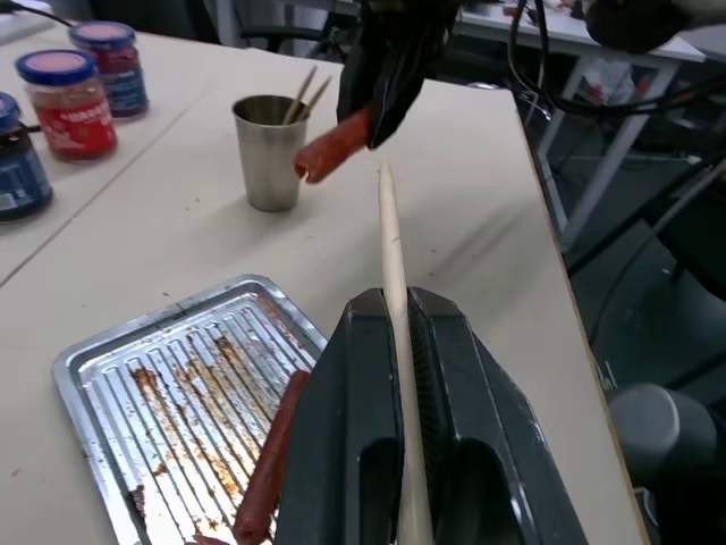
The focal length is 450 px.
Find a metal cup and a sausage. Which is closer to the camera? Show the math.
Metal cup: at (270, 142), depth: about 35.4 cm
Sausage: at (329, 150), depth: about 19.9 cm
Comparison: 19.9 < 35.4
Closer: sausage
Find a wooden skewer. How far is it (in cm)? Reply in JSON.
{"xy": [414, 516], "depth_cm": 6.5}
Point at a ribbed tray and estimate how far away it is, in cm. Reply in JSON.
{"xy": [172, 394], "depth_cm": 24.4}
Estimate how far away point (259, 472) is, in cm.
20.7
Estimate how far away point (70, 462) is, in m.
0.215
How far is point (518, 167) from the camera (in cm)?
52.2
